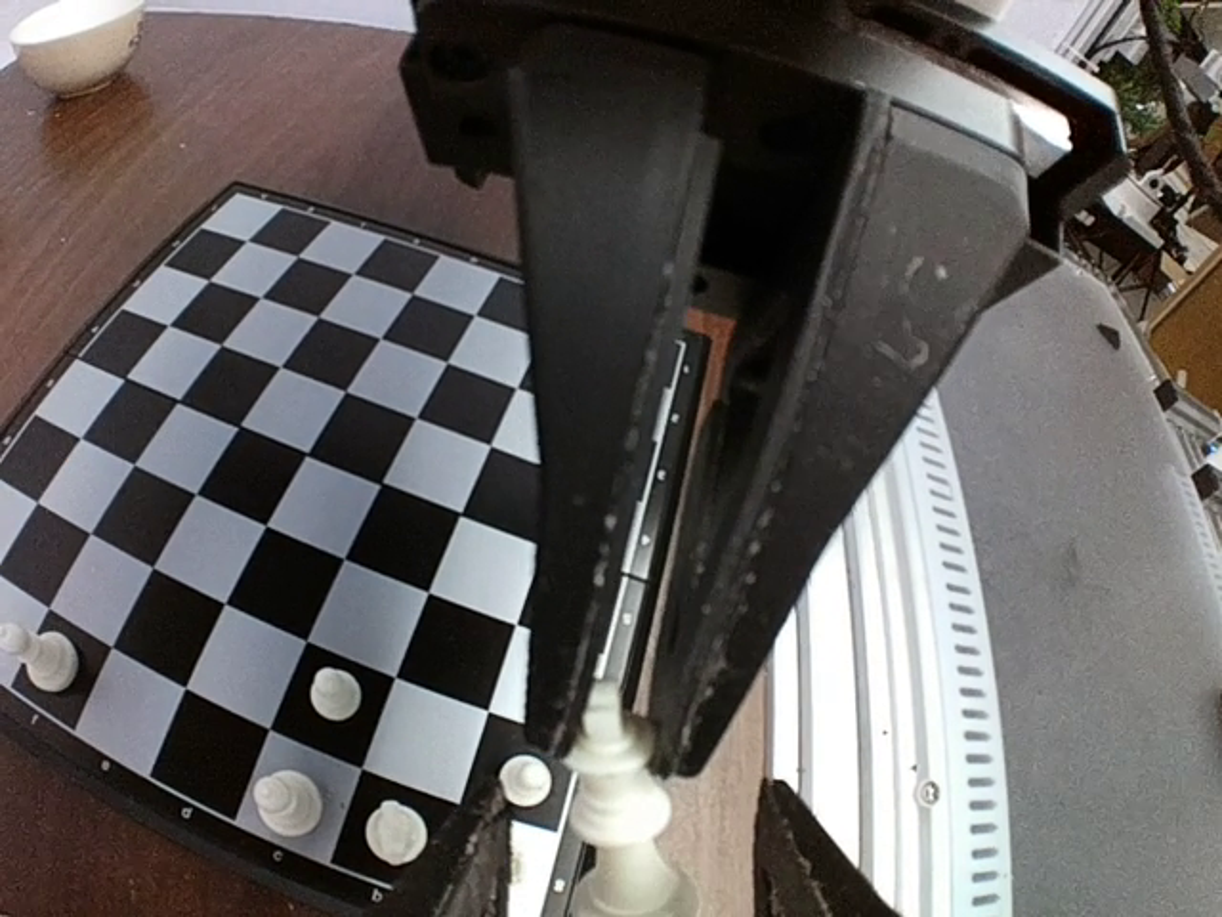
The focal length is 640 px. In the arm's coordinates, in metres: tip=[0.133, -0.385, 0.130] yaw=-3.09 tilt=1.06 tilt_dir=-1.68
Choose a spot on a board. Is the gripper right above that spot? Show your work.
Board: at (270, 478)
Where the gripper would land: (635, 810)
Error right in the picture ≈ -0.111 m
Error up in the picture ≈ 0.109 m
Picture right, in the arm's axes = (cos(yaw), sin(yaw)) = (cos(-3.09), sin(-3.09)) = (-0.999, -0.052)
Picture up, in the arm's axes = (-sin(yaw), cos(yaw)) = (0.052, -0.999)
Move = error right × picture right + error up × picture up = -0.111 × (-0.999, -0.052) + 0.109 × (0.052, -0.999) = (0.117, -0.103) m
New position = tip + move = (0.133, -0.385) + (0.117, -0.103) = (0.250, -0.488) m
Distance to move = √(0.117² + (-0.103)²) = 0.156 m
Lined up (within 0.02 m)? 0.156 ≥ 0.02, so no
